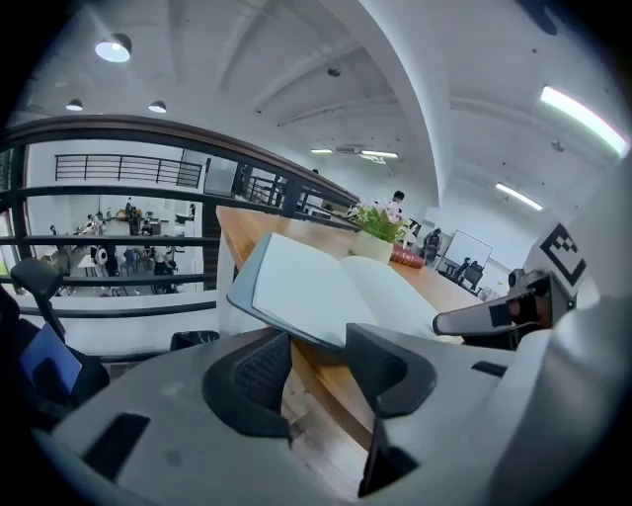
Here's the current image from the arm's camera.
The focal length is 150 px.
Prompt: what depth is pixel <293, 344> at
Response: Estimated at 11 cm.

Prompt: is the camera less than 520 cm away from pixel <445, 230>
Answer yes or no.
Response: Yes.

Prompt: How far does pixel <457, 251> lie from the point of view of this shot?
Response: That's 322 cm.

